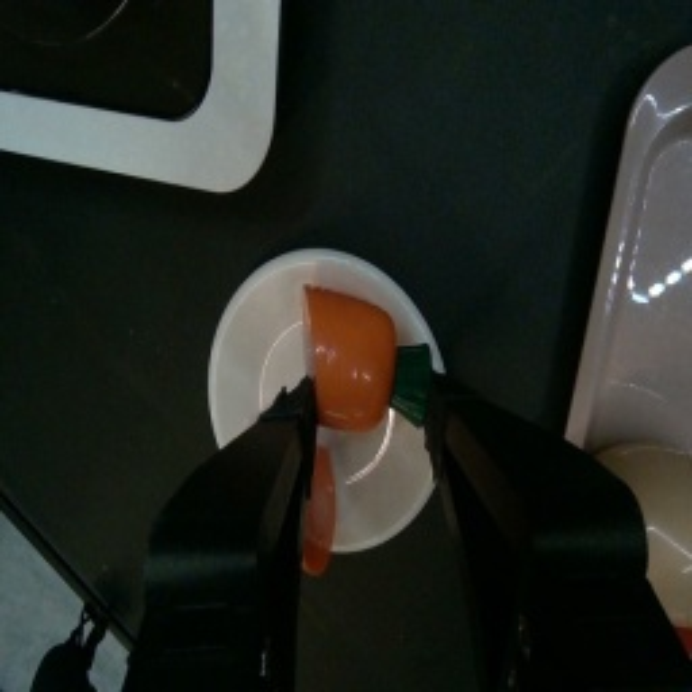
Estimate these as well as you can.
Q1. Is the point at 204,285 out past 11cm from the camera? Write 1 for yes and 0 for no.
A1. 1

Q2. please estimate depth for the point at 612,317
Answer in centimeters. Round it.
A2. The estimated depth of the point at 612,317 from the camera is 14cm.

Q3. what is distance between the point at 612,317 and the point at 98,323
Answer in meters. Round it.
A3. The vector from the point at 612,317 to the point at 98,323 has a length of 0.21m.

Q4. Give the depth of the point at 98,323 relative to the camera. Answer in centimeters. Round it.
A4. The estimated depth of the point at 98,323 from the camera is 20cm.

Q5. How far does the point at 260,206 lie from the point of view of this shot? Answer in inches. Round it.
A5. The range from the camera to the point at 260,206 is 7in.

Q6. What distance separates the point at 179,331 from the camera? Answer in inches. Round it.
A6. The point at 179,331 lies at roughly 7in from the camera.

